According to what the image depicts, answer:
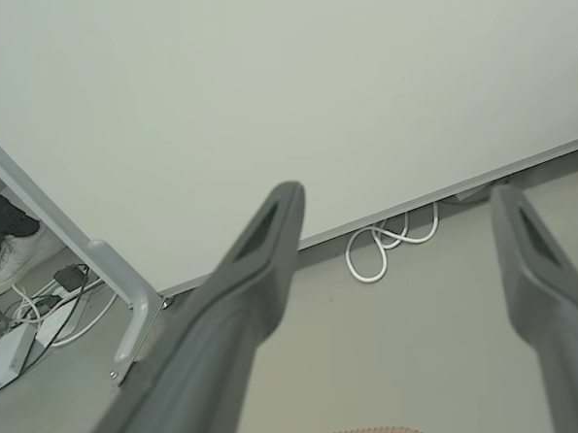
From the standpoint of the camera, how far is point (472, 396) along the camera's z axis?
0.60m

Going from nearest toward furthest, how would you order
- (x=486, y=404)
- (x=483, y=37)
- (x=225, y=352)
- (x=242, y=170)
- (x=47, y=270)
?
(x=225, y=352), (x=486, y=404), (x=483, y=37), (x=242, y=170), (x=47, y=270)

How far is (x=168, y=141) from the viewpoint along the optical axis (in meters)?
0.85

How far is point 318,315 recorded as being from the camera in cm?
88.1

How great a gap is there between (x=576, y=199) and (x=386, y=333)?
1.291 ft

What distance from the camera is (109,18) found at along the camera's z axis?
73.4 centimetres

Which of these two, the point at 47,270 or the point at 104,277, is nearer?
the point at 104,277

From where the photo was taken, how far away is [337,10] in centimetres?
66.2

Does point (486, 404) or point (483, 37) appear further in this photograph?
point (483, 37)

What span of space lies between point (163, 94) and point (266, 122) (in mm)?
163

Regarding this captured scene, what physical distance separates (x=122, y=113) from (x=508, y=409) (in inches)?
28.44

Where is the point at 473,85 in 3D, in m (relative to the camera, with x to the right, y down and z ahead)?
(0.283, -0.204, 0.692)

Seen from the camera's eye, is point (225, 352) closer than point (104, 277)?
Yes

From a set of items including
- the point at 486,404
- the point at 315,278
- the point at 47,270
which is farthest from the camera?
the point at 47,270

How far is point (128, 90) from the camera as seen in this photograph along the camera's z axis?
0.81 meters

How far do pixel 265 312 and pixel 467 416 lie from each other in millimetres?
594

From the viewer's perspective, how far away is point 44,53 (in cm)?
78.8

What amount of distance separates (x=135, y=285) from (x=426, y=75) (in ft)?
2.38

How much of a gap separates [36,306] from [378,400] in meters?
1.13

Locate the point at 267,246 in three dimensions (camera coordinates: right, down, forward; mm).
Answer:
(-4, 5, 91)

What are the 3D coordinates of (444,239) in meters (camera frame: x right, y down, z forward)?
(0.279, 0.044, 0.841)

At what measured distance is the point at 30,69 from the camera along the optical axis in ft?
2.66

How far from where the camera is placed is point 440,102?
2.360 ft
